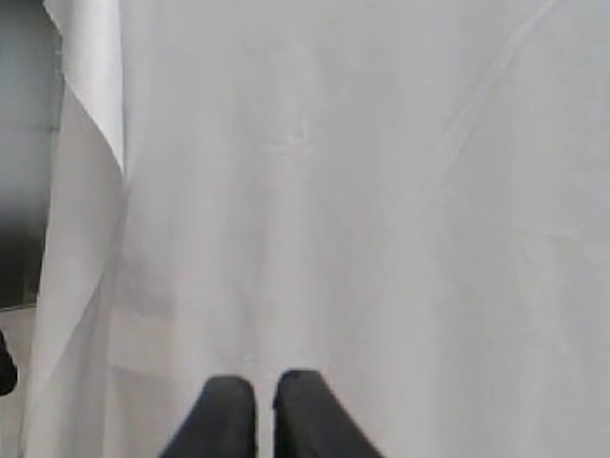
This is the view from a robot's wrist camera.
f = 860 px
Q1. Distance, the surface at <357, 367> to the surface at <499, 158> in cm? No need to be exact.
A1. 25

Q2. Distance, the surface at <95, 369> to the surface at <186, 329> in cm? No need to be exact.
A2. 18

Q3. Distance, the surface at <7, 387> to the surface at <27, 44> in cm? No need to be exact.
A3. 442

